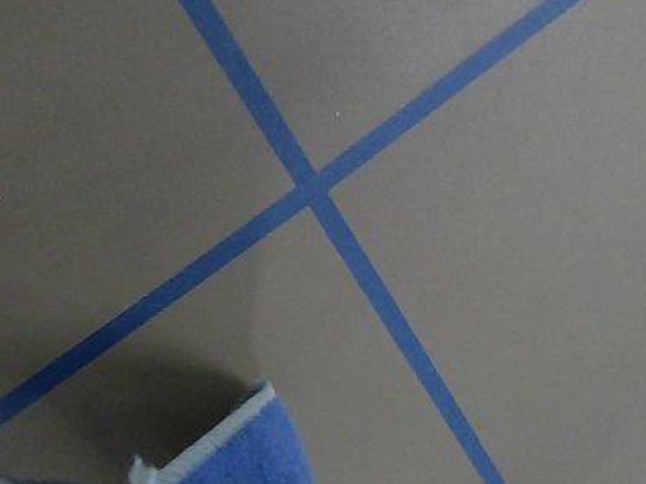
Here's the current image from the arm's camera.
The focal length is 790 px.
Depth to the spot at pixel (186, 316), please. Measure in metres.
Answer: 0.337
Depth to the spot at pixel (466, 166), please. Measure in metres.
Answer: 0.363
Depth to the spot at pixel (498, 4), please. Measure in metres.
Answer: 0.341
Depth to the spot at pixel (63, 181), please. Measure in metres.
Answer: 0.300
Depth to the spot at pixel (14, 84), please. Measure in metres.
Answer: 0.283
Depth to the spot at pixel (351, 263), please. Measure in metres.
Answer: 0.358
